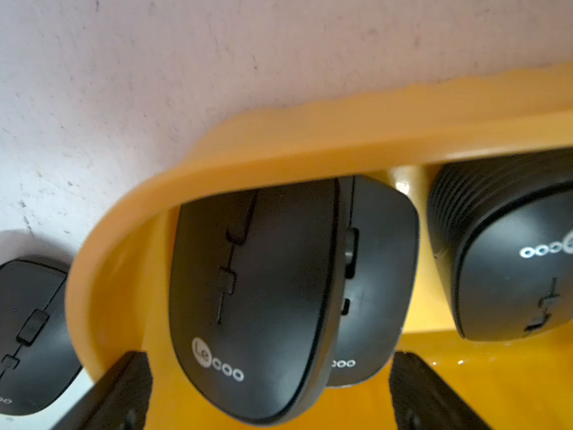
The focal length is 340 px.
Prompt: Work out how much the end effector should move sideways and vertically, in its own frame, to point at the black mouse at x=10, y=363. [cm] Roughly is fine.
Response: left: 12 cm / down: 5 cm

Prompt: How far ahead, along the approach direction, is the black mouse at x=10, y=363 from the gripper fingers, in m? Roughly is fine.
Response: approximately 0.04 m

